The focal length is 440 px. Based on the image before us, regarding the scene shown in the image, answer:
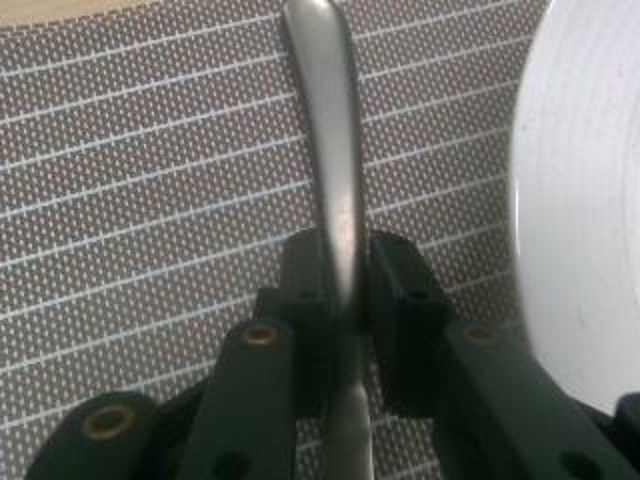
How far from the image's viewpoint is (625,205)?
0.094m

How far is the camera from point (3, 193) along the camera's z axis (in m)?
0.108

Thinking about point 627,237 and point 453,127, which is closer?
point 627,237

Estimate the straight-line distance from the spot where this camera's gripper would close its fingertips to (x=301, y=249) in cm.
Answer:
2.7

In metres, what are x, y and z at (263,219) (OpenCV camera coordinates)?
(-0.015, -0.005, 0.112)

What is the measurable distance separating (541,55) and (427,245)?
49 millimetres

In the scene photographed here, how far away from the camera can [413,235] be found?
0.113m

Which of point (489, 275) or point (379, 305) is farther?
point (489, 275)

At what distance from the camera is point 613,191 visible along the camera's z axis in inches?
3.64

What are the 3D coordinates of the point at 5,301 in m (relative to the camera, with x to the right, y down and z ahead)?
(-0.078, 0.015, 0.103)

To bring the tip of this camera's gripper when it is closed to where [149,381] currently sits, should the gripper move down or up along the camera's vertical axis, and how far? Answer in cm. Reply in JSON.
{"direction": "down", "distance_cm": 2.6}

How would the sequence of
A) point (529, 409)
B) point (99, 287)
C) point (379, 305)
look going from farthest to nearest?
point (99, 287) > point (379, 305) > point (529, 409)

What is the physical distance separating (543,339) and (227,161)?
0.272 feet

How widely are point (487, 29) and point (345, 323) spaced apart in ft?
0.319

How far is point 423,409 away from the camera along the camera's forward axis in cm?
7.9

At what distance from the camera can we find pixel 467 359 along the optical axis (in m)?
0.066

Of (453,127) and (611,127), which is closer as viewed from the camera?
(611,127)

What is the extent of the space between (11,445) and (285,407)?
83 mm

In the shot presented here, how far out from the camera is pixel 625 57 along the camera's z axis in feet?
0.316

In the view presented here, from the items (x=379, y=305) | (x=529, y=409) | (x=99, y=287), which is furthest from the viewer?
(x=99, y=287)

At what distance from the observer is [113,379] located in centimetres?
10.2

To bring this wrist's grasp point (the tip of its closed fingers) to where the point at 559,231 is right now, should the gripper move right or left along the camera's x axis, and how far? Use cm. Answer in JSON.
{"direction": "right", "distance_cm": 4.1}

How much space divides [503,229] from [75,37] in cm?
12.8

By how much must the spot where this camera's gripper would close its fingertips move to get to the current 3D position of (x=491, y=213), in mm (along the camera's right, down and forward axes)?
(40, -15, 4)

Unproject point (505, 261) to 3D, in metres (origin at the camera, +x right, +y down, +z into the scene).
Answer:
(0.049, 0.006, 0.116)

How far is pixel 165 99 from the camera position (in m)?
0.115

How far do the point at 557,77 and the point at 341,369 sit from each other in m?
0.074
